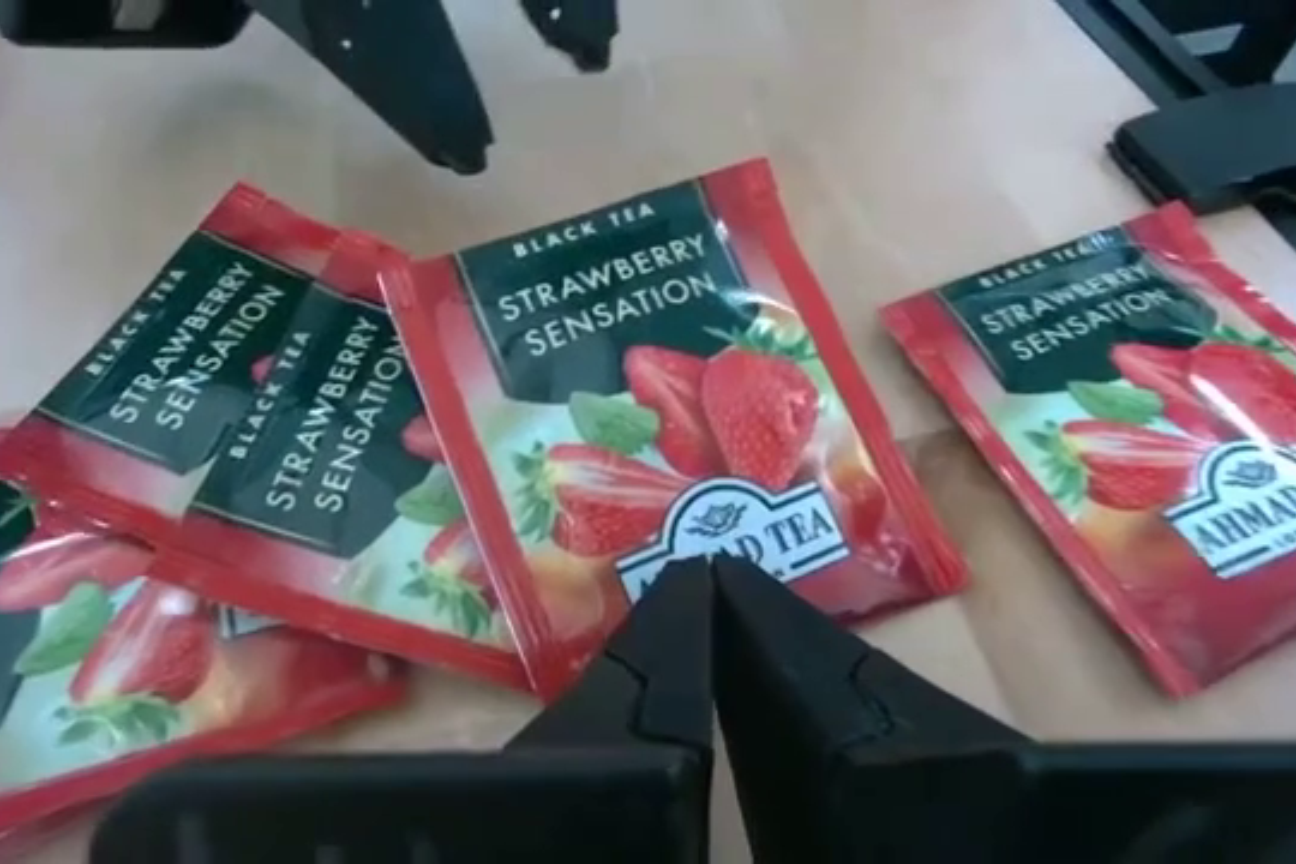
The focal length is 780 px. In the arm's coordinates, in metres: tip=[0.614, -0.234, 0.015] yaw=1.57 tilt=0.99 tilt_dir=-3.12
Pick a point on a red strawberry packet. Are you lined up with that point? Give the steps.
Red strawberry packet: pixel (1179, 430)
Where the gripper would land if it went straight down: (699, 584)
Offset right in the picture ≈ 0.075 m
Offset up in the picture ≈ 0.021 m
Picture right, in the arm's axes = (cos(yaw), sin(yaw)) = (cos(1.57), sin(1.57)) = (0.001, 1.000)
Picture up, in the arm's axes = (-sin(yaw), cos(yaw)) = (-1.000, 0.001)
Move = offset right · picture right + offset up · picture up = 0.075 · (0.001, 1.000) + 0.021 · (-1.000, 0.001) = (-0.021, 0.075) m
New position = tip + move = (0.614, -0.234) + (-0.021, 0.075) = (0.593, -0.159) m
Length of the move = √((-0.021)² + 0.075²) = 0.078 m
Lined up (within 0.02 m)? 0.078 ≥ 0.02, so no
